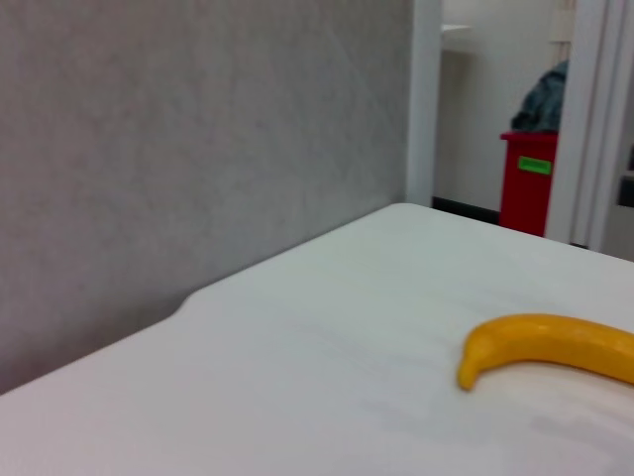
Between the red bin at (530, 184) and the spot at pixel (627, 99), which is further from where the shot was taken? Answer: the red bin at (530, 184)
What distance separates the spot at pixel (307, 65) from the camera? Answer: 700 mm
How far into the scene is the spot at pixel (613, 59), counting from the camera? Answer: 1455 mm
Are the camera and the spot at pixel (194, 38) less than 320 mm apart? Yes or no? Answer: no
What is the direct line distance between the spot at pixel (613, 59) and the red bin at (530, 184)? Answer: 432 mm
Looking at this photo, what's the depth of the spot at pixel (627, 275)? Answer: 664 mm
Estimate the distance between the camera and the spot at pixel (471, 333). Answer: 532 mm
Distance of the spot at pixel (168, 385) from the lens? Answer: 500 mm
